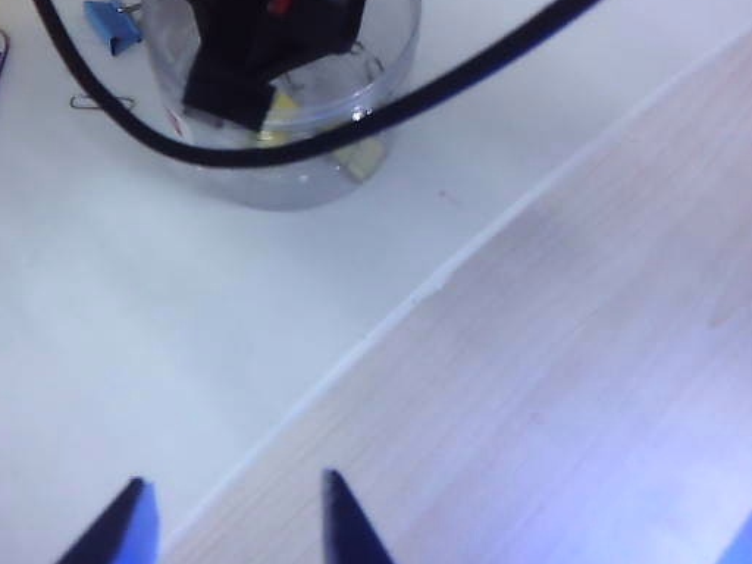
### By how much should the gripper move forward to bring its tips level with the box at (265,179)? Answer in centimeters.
18.5 centimeters

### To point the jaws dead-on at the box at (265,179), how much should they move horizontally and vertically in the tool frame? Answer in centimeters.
0.9 centimeters left and 3.7 centimeters down

